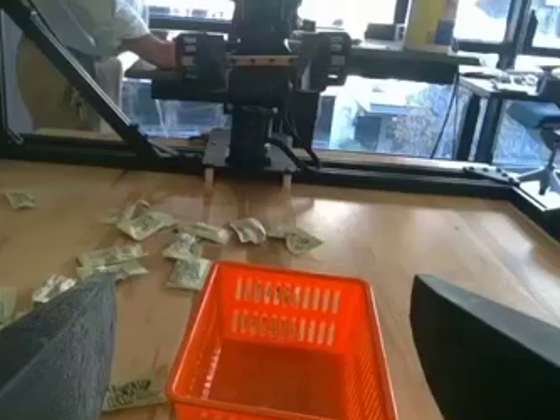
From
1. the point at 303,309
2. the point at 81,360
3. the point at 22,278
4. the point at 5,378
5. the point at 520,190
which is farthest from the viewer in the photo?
the point at 520,190

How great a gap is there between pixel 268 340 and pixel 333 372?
5.3cm

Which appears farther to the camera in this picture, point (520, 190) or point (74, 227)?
point (520, 190)

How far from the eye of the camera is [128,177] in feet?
2.337

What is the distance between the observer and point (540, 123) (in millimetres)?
2572

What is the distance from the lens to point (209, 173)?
28.79 inches

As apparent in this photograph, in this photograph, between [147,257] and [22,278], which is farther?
[147,257]

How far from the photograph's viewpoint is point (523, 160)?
9.029 ft

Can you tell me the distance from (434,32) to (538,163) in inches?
74.59

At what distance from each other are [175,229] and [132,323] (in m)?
0.182

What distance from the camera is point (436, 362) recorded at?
0.326 feet

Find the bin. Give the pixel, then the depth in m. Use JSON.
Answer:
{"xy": [281, 355], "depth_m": 0.401}

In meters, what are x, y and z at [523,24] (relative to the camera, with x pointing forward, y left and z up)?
(2.905, -1.224, 0.943)

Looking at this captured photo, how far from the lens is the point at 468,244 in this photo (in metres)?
0.644

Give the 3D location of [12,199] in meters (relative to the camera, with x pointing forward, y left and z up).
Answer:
(0.598, 0.308, 0.012)

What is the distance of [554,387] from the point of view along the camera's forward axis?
7.2 centimetres

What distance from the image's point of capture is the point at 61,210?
0.588 meters

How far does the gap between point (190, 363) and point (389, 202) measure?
481 millimetres
